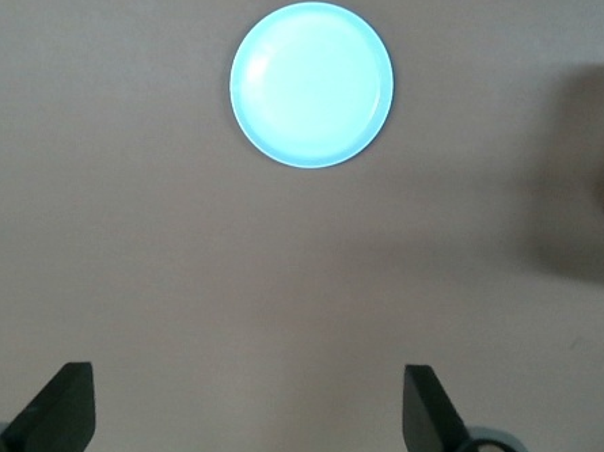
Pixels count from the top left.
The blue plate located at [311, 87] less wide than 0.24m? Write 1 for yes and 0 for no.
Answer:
1
